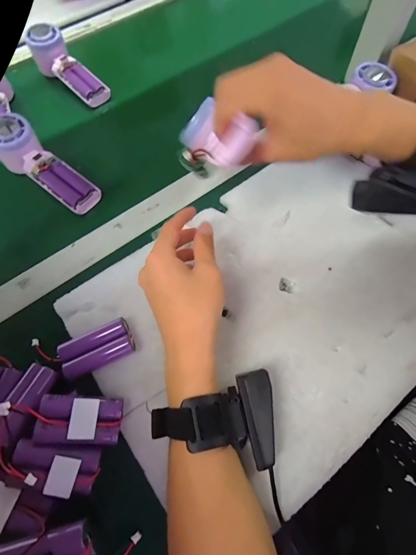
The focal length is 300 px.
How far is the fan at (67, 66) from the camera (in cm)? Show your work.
Edges: (29, 26), (98, 106)
Actual size ~ 17.1 cm
Size in the image = sqrt((98 - 29)**2 + (106 - 26)**2) = 106 px
Distance from the camera = focal length * actual size / size in the image = 300 * 17.1 / 106 = 48.4 cm
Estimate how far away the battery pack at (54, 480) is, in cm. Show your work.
Edges: (11, 462), (97, 472)
Actual size ~ 7.0 cm
Size in the image = sqrt((97 - 11)**2 + (472 - 462)**2) = 87 px
Distance from the camera = focal length * actual size / size in the image = 300 * 7.0 / 87 = 24.1 cm
